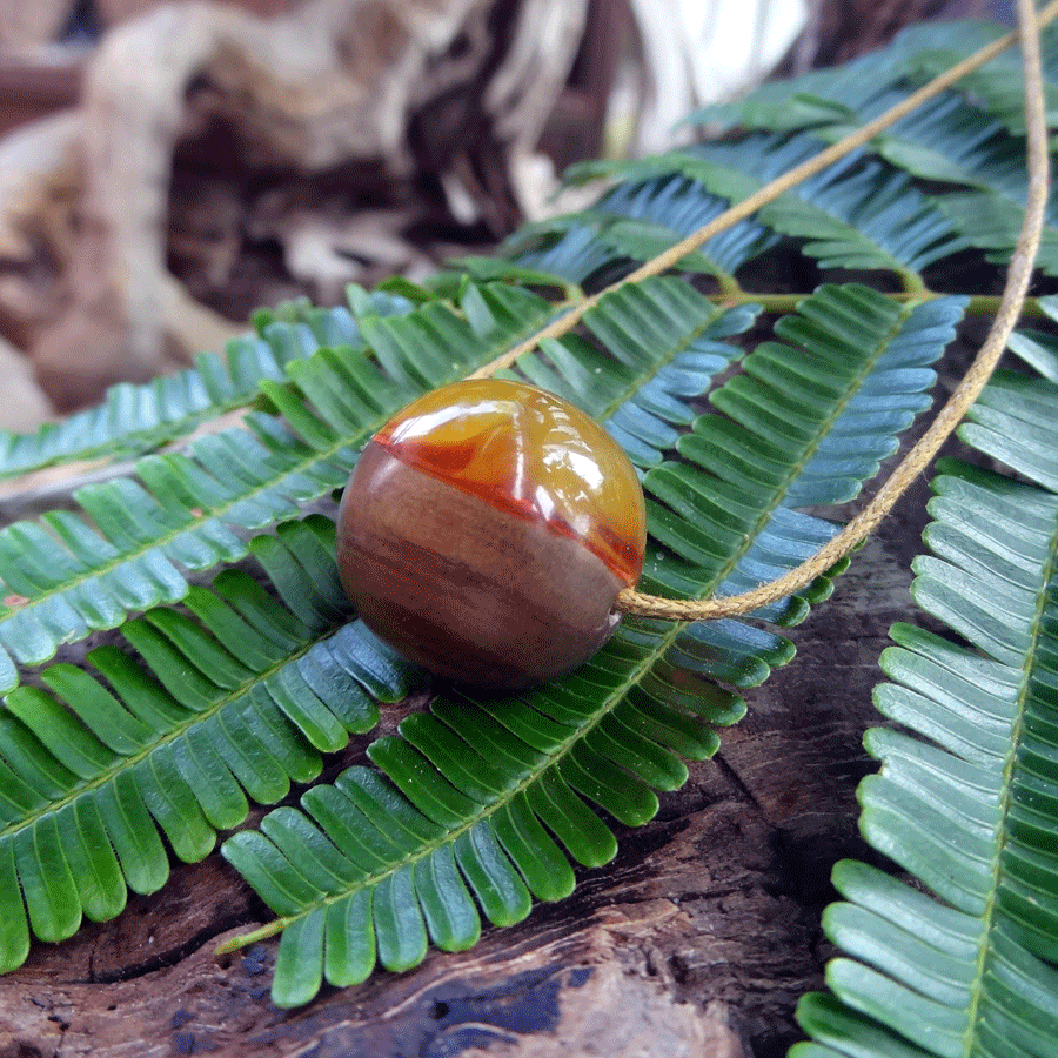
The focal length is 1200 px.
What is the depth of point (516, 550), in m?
0.094
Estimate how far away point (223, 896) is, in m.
0.100
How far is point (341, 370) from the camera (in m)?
0.124
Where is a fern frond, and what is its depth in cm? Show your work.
Location: (616, 697)
Endpoints: (293, 1003), (928, 303)
Apparent size = sqrt((928 - 293)^2 + (1003 - 303)^2) = 945 px
Actual size: about 7.7 cm
Depth = focal length * actual size / apparent size = 1200 * 7.7 / 945 = 9.8 cm
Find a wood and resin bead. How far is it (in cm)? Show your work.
Location: (490, 534)
Endpoints: (424, 397), (561, 673)
Apparent size = sqrt((561 - 424)^2 + (673 - 397)^2) = 308 px
Actual size: about 2.4 cm
Depth = focal length * actual size / apparent size = 1200 * 2.4 / 308 = 9.4 cm
